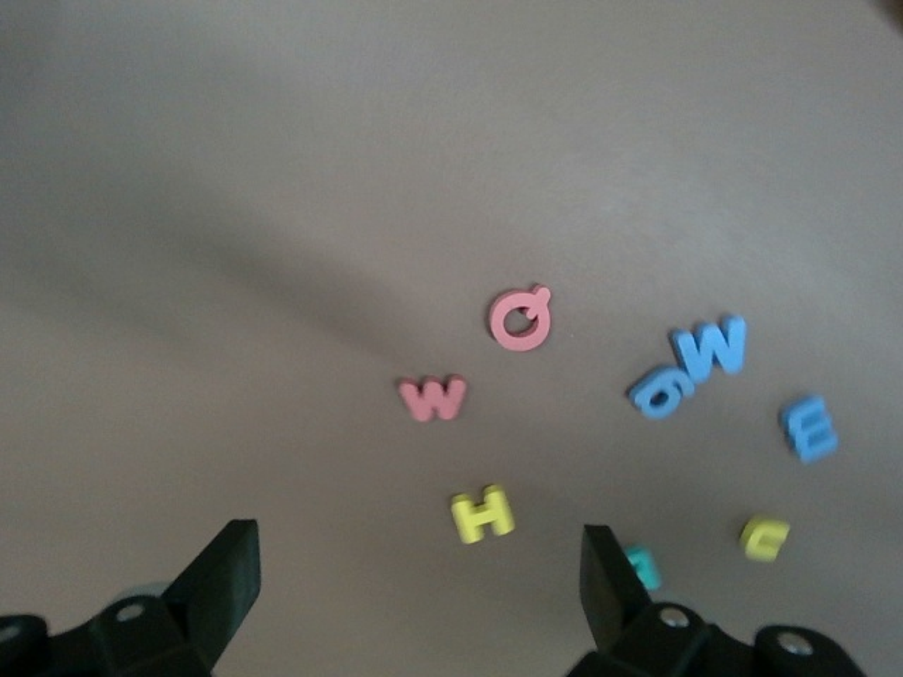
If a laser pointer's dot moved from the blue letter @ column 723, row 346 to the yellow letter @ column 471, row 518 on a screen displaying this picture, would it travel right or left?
left
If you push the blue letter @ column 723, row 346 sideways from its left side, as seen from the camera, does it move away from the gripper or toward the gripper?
away from the gripper
